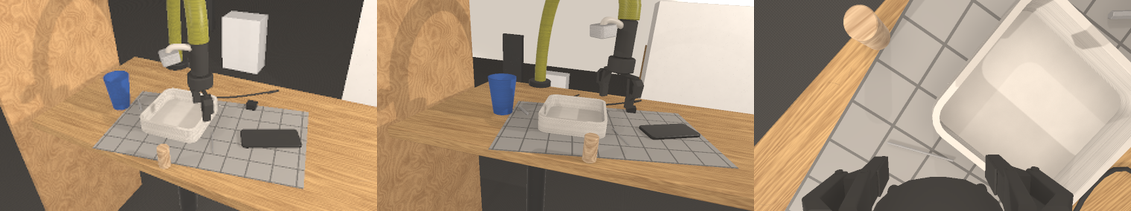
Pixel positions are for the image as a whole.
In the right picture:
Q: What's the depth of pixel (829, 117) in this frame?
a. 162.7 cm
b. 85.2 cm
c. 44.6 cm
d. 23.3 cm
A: d. 23.3 cm
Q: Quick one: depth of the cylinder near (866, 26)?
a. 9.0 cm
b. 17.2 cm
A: b. 17.2 cm
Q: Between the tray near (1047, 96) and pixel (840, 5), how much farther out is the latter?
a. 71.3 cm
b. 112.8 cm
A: a. 71.3 cm
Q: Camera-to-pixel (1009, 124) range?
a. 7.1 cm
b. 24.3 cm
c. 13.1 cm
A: b. 24.3 cm
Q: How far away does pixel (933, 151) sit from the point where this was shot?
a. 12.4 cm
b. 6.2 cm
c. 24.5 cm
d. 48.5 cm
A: c. 24.5 cm
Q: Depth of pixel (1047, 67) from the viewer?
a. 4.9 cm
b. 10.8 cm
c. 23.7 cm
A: c. 23.7 cm
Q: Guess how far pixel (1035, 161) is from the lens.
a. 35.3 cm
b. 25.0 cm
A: b. 25.0 cm
